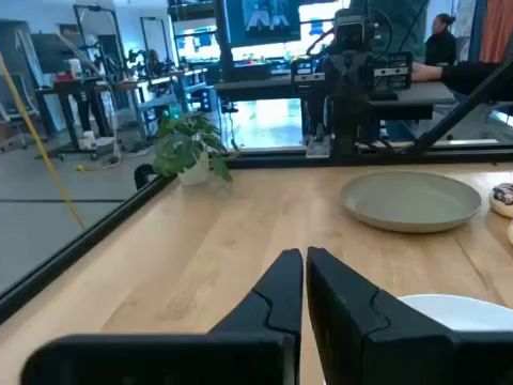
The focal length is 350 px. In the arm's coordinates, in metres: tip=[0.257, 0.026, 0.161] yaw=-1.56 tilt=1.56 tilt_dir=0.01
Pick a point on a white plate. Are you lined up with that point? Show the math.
White plate: pixel (468, 314)
Going straight down, the gripper lands: below the image
Offset right in the image ≈ 0.155 m
Offset up in the image ≈ 0.149 m
Image right, in the arm's axes = (cos(yaw), sin(yaw)) = (cos(-1.56), sin(-1.56)) = (0.011, -1.000)
Image up, in the arm's axes = (-sin(yaw), cos(yaw)) = (1.000, 0.011)
Move = offset right × image right + offset up × image up = 0.155 × (0.011, -1.000) + 0.149 × (1.000, 0.011) = (0.151, -0.153) m
Target = tip + move = (0.257, 0.026) + (0.151, -0.153) = (0.408, -0.127) m
Distance to move = √(0.151² + (-0.153)²) = 0.215 m
Lined up (within 0.02 m)? 0.215 ≥ 0.02, so no
